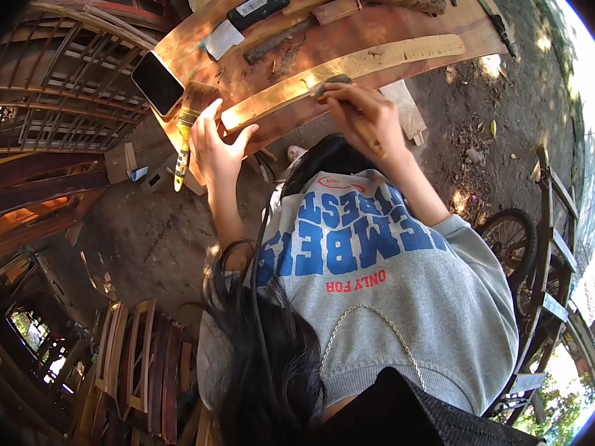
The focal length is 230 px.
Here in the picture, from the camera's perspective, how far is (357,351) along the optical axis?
159mm

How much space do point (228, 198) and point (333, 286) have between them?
0.211 m

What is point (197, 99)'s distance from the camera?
330 millimetres

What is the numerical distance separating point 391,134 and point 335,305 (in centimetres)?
20.4

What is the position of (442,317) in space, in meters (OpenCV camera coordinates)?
(0.128, 0.083, 0.157)

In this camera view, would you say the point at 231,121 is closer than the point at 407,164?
No

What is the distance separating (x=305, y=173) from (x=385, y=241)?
0.700 feet

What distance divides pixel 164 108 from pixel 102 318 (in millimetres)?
3511

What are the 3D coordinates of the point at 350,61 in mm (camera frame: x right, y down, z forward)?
(76, -235, 265)

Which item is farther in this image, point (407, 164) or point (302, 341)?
point (407, 164)

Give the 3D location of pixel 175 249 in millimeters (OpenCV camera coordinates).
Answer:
(-930, 197, 1549)

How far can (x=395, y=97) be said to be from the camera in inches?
35.92

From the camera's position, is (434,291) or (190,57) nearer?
(434,291)

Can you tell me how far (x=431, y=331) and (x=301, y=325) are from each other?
0.114 m

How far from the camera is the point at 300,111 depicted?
13.93 inches

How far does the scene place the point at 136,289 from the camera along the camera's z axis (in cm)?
191.8

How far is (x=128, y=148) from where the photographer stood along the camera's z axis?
4.064 ft

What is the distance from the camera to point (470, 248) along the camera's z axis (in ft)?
0.849

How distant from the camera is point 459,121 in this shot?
3.330ft

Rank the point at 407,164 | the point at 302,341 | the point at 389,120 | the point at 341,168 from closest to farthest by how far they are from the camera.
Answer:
the point at 302,341 → the point at 389,120 → the point at 407,164 → the point at 341,168

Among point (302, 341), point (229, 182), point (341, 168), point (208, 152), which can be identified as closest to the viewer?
point (302, 341)

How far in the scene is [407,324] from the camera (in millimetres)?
163

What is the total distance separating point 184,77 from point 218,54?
0.267 ft
